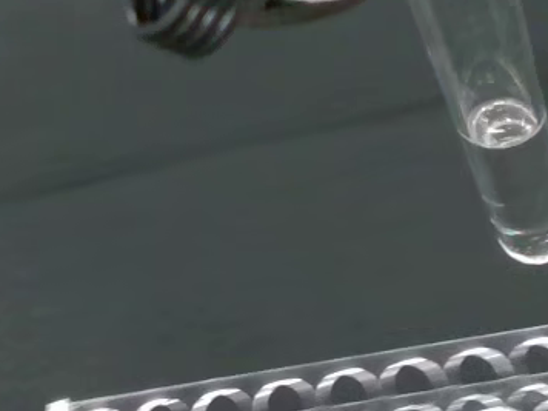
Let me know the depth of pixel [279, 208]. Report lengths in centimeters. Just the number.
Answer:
50.3
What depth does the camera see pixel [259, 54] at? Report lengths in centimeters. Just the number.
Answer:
58.8
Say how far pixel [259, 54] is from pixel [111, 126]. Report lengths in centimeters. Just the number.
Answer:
10.4
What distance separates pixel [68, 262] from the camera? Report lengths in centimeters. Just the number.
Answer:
50.0
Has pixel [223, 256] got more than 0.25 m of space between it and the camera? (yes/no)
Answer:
Yes
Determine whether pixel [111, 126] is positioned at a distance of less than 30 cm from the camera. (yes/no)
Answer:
No
